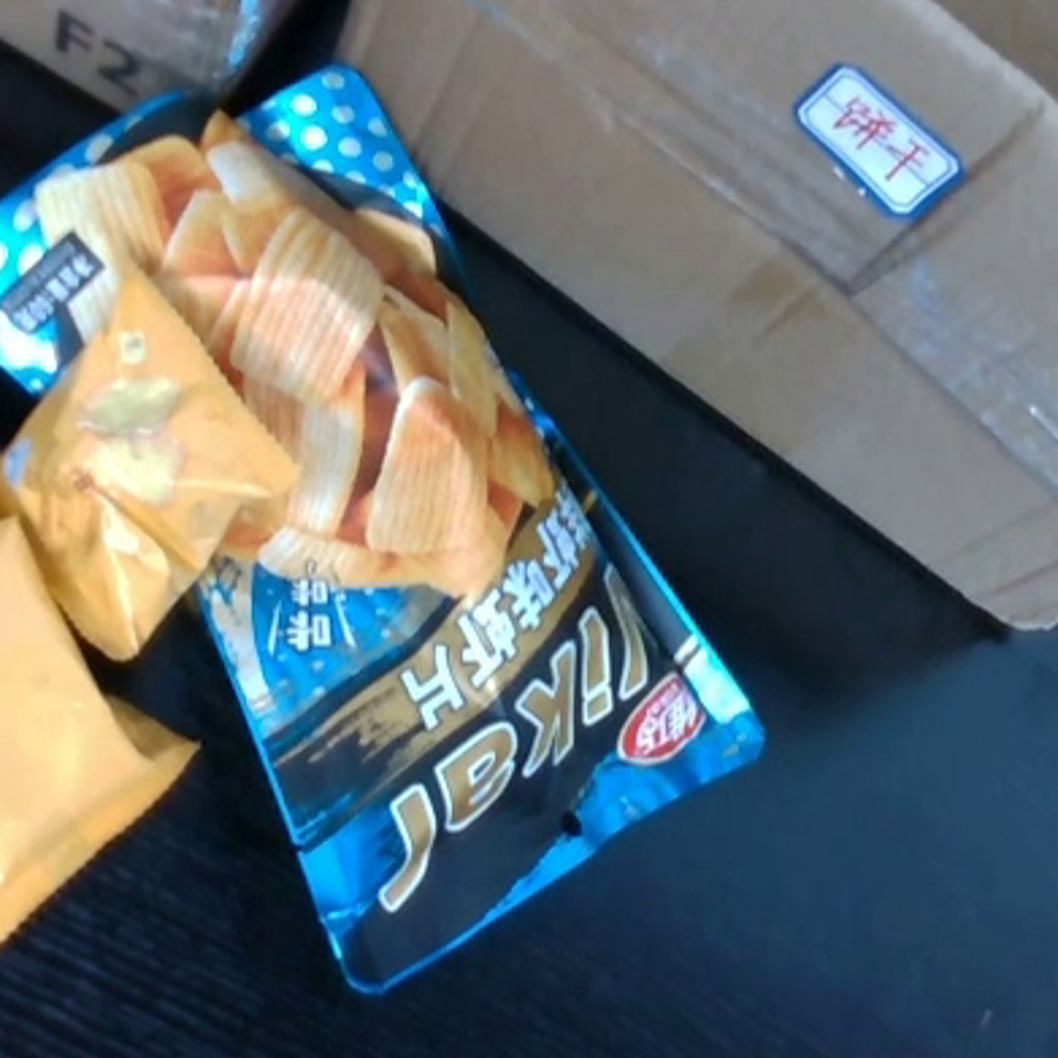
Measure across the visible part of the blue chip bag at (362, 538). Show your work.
Real size ≈ 22.7 cm
Edge pixels: (109, 128), (567, 870)
Size in pixels = sqrt((567 - 109)^2 + (870 - 128)^2) = 872 px
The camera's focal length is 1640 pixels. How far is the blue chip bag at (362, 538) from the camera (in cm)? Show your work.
Distance = focal length * real size / size in pixels = 1640 * 22.7 / 872 = 42.7 cm
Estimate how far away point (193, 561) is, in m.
0.423
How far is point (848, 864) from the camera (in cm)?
50.6
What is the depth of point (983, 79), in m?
0.355
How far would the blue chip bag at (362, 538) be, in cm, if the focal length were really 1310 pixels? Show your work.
Distance = focal length * real size / size in pixels = 1310 * 22.7 / 872 = 34.1 cm
